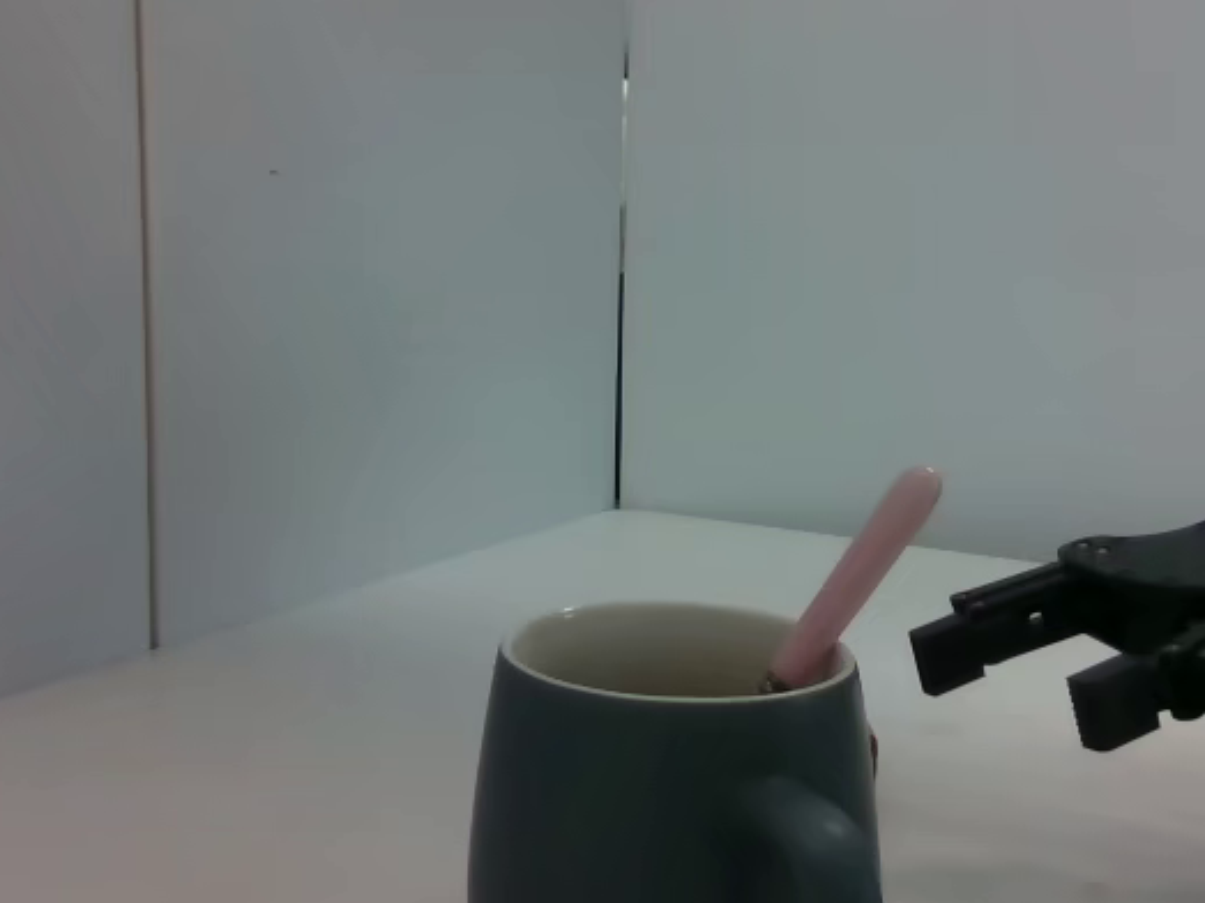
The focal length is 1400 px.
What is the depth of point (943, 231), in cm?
84.9
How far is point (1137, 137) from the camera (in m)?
0.793
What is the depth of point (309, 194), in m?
0.678
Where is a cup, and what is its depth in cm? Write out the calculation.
Pixel: (671, 812)
Edges: (478, 779), (872, 779)
Span in the image = 872 - 478 = 394 px
Real span: about 8.1 cm
Distance from the camera = focal length * real span / span in the image = 1400 * 8.1 / 394 = 28.8 cm
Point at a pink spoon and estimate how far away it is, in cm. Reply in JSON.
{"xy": [805, 657], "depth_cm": 31.5}
